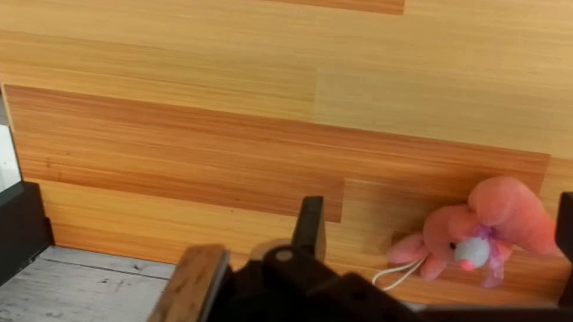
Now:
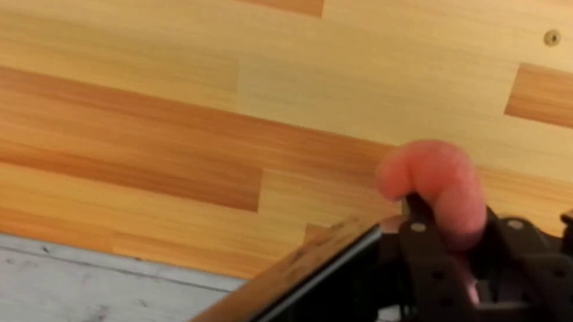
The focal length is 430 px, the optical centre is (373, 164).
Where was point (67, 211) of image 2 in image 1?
[155, 230]
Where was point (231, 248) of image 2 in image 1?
hidden
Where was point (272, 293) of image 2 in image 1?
on the gripper
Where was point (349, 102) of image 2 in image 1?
[436, 103]
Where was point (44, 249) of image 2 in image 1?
[136, 267]
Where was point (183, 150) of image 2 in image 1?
[263, 165]
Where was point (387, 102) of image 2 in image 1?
[479, 100]
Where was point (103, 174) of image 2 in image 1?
[186, 194]
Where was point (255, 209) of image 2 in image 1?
[337, 220]
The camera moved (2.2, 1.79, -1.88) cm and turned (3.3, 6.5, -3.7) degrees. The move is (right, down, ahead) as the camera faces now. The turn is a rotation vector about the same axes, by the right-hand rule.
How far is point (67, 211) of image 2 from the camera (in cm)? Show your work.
Match in image 1: (155, 230)
Lens distortion: small
Corrected for the turn = (155, 230) rotated by (-3.3, -6.5, 3.7) degrees = (82, 244)
Parallax in y = 244 - 211 = 33 px
Pixels from centre = 244 - 164 = 80 px
Depth = (focal length · move down - pixels from centre · move ahead) / parallax = (430 · 1.79 - 80 · (-1.88)) / 33 = (769.7 - (-150.4)) / 33 = 920.1 / 33 = 27.9 cm
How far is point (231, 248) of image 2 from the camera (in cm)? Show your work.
Match in image 1: hidden, so can't triangulate
Depth ≈ 27.4 cm
